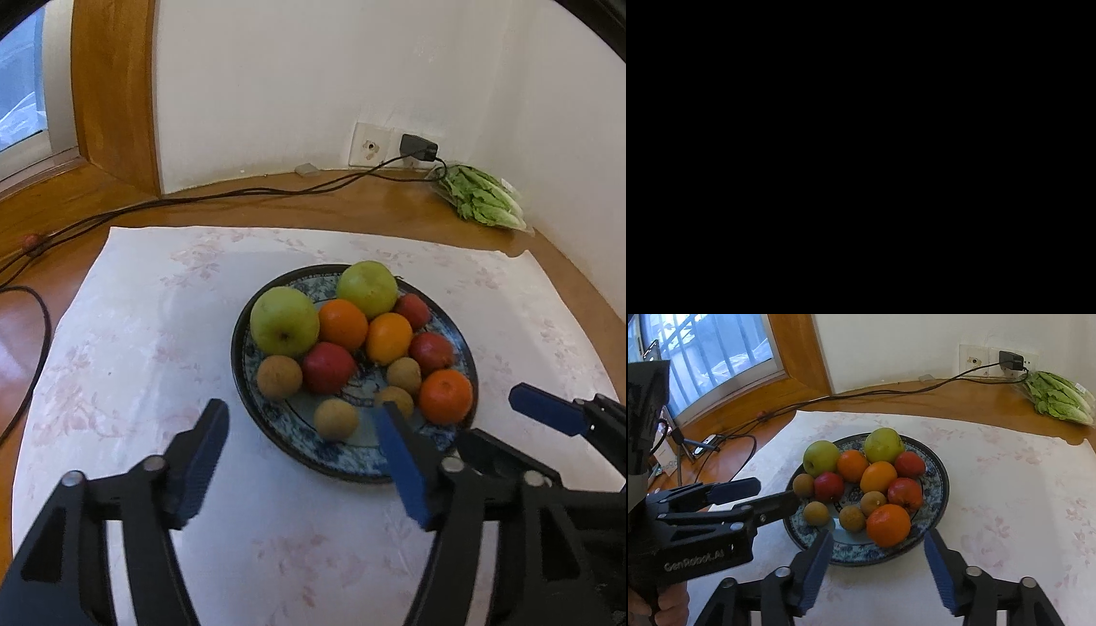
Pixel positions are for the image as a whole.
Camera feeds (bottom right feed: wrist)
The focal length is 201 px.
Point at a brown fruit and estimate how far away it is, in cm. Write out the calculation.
Pixel: (803, 485)
Opposite edges: (803, 473), (803, 498)
Apparent size = 498 - 473 = 25 px
True size ≈ 2.6 cm
Depth = focal length * true size / apparent size = 201 * 2.6 / 25 = 20.9 cm
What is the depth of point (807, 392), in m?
0.43
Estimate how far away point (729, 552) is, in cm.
6.9
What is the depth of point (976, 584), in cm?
6.4
